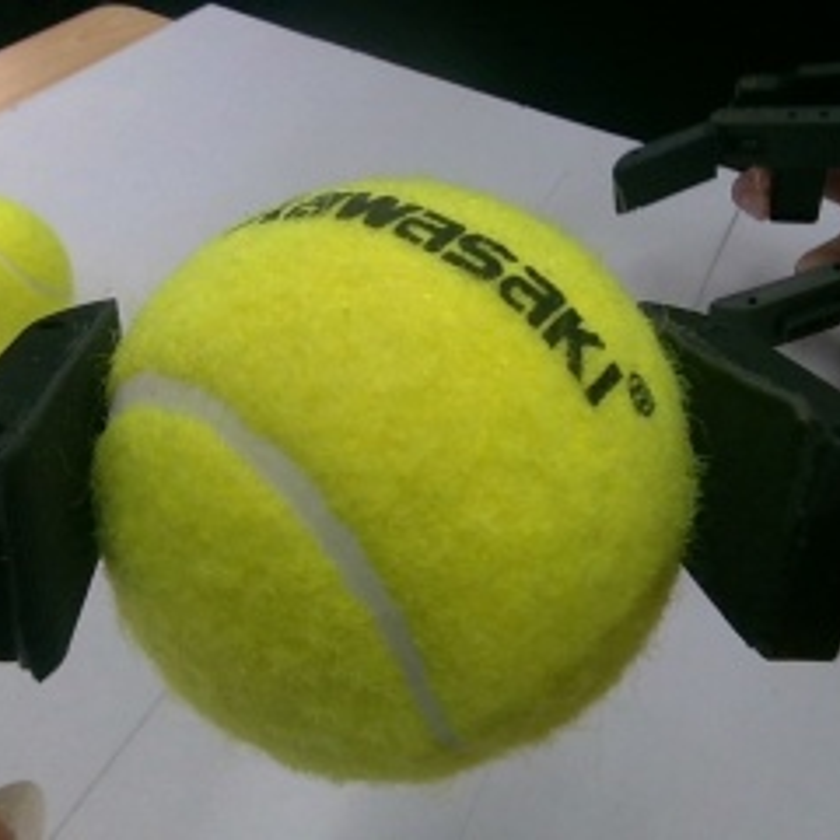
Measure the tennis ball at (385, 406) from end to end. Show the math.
Actual size ~ 5.4 cm
Endpoints: (357, 182), (432, 780)
Apparent size = sqrt((432 - 357)**2 + (780 - 182)**2) = 603 px
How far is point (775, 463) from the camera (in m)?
0.08
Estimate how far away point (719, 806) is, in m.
0.21
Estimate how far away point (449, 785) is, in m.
0.21
